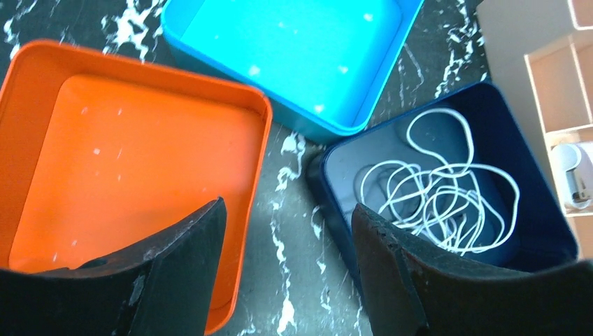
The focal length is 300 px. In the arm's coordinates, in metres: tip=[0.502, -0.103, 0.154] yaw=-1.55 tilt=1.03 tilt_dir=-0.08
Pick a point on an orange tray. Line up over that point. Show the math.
Orange tray: at (134, 138)
Spot straight below the gripper: (263, 211)
Offset right in the image ≈ -0.115 m
Offset up in the image ≈ 0.062 m
Image right, in the arm's axes = (cos(yaw), sin(yaw)) = (cos(-1.55), sin(-1.55)) = (0.021, -1.000)
Image up, in the arm's axes = (-sin(yaw), cos(yaw)) = (1.000, 0.021)
Move = offset right * image right + offset up * image up = -0.115 * (0.021, -1.000) + 0.062 * (1.000, 0.021) = (0.060, 0.116) m
Goal = tip + move = (0.502, -0.103) + (0.060, 0.116) = (0.562, 0.013) m
Distance to move = sqrt(0.060^2 + 0.116^2) = 0.131 m
Lined up before moving (within 0.02 m)? 0.131 >= 0.02, so no
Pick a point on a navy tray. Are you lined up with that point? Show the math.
Navy tray: at (540, 246)
Spot straight below the gripper: (263, 211)
Offset right in the image ≈ 0.267 m
Offset up in the image ≈ -0.034 m
Image right, in the arm's axes = (cos(yaw), sin(yaw)) = (cos(-1.55), sin(-1.55)) = (0.021, -1.000)
Image up, in the arm's axes = (-sin(yaw), cos(yaw)) = (1.000, 0.021)
Move = offset right * image right + offset up * image up = 0.267 * (0.021, -1.000) + (-0.034) * (1.000, 0.021) = (-0.028, -0.268) m
Goal = tip + move = (0.502, -0.103) + (-0.028, -0.268) = (0.474, -0.371) m
Distance to move = sqrt((-0.028)^2 + (-0.268)^2) = 0.269 m
Lined up (within 0.02 m)? 0.269 >= 0.02, so no
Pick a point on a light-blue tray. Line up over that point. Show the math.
Light-blue tray: at (310, 49)
Spot straight below the gripper: (263, 211)
Offset right in the image ≈ 0.043 m
Offset up in the image ≈ 0.161 m
Image right, in the arm's axes = (cos(yaw), sin(yaw)) = (cos(-1.55), sin(-1.55)) = (0.021, -1.000)
Image up, in the arm's axes = (-sin(yaw), cos(yaw)) = (1.000, 0.021)
Move = offset right * image right + offset up * image up = 0.043 * (0.021, -1.000) + 0.161 * (1.000, 0.021) = (0.162, -0.040) m
Goal = tip + move = (0.502, -0.103) + (0.162, -0.040) = (0.664, -0.143) m
Distance to move = sqrt(0.162^2 + (-0.040)^2) = 0.167 m
Lined up before moving (within 0.02 m)? 0.167 >= 0.02, so no
